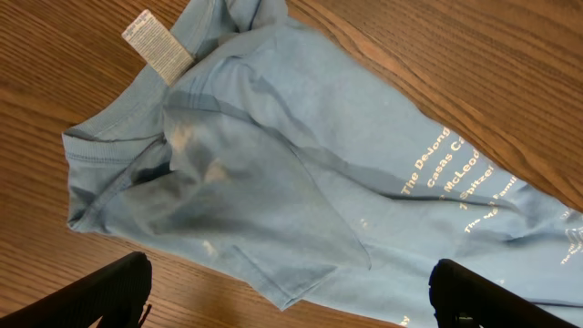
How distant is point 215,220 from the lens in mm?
251

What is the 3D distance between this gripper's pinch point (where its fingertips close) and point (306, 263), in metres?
0.19

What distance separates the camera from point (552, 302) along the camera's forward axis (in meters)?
0.33

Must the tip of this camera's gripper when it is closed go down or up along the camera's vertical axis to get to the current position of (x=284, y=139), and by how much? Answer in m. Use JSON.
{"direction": "up", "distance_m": 0.054}

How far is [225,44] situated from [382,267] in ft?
0.80

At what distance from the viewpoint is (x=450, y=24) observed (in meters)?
0.24

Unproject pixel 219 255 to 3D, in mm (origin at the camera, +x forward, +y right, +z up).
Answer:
(260, -65, -80)

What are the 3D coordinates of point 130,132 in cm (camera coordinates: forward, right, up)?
(22.2, -12.2, 2.4)

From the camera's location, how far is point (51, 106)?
21.2cm

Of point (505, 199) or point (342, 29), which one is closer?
point (342, 29)

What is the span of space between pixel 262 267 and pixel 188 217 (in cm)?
8.1

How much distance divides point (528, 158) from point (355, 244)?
187 mm

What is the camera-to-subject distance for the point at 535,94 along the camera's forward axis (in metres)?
0.27

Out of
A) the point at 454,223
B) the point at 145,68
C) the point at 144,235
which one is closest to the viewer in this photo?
the point at 145,68

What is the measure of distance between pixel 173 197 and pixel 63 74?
0.383 feet

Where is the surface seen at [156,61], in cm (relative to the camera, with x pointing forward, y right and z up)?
(21.5, -10.0, 7.6)

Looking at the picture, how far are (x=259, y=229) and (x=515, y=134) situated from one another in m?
0.25

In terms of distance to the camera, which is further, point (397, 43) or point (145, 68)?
point (397, 43)

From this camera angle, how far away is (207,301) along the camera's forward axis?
0.27m

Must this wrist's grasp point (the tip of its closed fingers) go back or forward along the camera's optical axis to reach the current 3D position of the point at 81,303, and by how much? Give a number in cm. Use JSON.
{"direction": "back", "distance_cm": 3.0}

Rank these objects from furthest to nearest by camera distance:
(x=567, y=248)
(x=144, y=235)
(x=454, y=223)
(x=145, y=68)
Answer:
1. (x=567, y=248)
2. (x=454, y=223)
3. (x=144, y=235)
4. (x=145, y=68)

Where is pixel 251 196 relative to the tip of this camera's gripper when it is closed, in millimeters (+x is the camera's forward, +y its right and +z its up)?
(156, -34, 7)

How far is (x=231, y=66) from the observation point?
22.3 cm

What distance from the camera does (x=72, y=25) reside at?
7.95 inches

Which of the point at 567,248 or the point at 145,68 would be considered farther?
the point at 567,248

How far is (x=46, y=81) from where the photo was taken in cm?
20.8

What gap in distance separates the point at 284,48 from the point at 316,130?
0.07 metres
